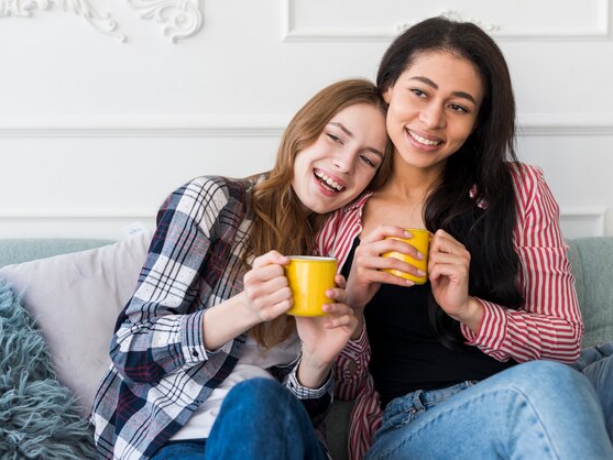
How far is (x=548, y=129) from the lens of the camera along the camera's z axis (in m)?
1.94

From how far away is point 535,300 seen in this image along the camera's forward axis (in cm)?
139

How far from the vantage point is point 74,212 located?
6.17ft

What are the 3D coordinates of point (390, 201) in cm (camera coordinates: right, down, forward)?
(18, -6, 152)

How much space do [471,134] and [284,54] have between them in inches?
25.1

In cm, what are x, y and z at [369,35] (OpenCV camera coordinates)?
(17, -53, 188)

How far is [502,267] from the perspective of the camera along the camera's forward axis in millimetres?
1388

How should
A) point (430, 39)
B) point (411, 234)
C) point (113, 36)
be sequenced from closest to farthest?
point (411, 234), point (430, 39), point (113, 36)

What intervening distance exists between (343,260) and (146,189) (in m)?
0.73

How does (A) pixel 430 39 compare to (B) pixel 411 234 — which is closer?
(B) pixel 411 234

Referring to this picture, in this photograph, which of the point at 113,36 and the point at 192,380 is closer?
the point at 192,380

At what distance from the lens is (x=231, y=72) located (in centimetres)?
189

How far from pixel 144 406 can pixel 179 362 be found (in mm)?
117

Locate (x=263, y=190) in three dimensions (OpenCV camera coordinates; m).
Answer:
(-0.08, -0.08, 1.35)

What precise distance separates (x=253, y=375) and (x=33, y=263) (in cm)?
59

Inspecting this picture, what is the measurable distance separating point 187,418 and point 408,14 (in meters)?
1.25

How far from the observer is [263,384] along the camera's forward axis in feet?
3.19

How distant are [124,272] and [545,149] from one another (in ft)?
3.96

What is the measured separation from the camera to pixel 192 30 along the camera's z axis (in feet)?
6.08

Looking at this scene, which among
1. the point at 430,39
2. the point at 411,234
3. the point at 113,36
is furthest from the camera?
the point at 113,36

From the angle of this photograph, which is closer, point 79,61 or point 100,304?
point 100,304

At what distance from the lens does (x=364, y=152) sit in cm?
137

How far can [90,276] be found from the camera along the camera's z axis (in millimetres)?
1499
